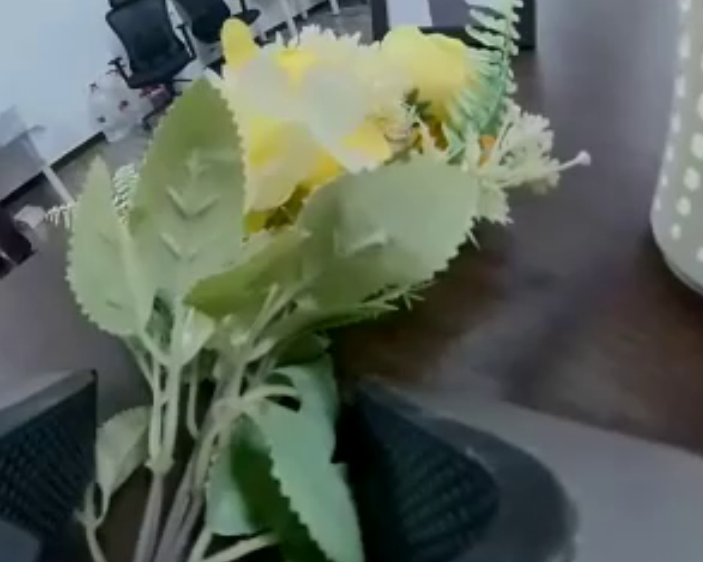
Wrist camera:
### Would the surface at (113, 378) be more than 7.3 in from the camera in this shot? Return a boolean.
false

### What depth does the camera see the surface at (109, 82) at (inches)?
86.6 in

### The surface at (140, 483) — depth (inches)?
4.0 in

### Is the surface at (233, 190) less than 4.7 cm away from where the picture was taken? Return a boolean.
false

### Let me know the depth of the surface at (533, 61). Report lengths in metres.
0.247 m

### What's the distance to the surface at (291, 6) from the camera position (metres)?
3.411 m

